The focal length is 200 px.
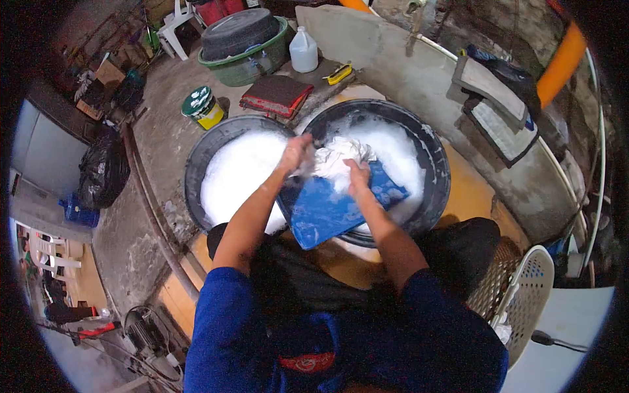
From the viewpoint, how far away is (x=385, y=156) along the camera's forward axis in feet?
2.463

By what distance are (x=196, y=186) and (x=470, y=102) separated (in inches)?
45.81

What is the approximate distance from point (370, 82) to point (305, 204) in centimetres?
78.1

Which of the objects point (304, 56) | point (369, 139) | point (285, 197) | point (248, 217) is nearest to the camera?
point (248, 217)

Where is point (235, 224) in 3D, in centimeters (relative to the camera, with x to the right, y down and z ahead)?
(-13.4, 4.8, 32.3)

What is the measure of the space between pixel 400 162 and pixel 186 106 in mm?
1017

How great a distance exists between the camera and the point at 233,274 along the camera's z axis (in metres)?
0.289

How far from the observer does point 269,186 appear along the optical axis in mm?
415

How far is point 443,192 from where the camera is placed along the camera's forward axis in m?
0.560

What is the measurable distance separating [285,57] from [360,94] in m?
0.452

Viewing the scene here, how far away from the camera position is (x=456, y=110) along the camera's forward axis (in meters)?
0.633

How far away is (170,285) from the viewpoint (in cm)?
77.6

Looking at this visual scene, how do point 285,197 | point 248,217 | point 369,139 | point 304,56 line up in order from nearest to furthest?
point 248,217 < point 285,197 < point 369,139 < point 304,56

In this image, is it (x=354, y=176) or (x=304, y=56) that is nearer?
(x=354, y=176)

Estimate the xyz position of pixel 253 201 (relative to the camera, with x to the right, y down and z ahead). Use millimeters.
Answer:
(-114, 9, 370)

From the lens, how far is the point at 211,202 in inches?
29.03

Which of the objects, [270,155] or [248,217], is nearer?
[248,217]

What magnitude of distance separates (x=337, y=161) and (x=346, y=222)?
179 mm

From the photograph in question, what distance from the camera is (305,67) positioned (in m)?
0.898

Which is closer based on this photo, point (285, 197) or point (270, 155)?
point (285, 197)

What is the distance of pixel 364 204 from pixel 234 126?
1.995 ft

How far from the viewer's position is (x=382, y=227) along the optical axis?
16.57 inches

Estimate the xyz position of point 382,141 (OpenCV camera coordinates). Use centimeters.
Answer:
(26.7, -21.4, 73.8)
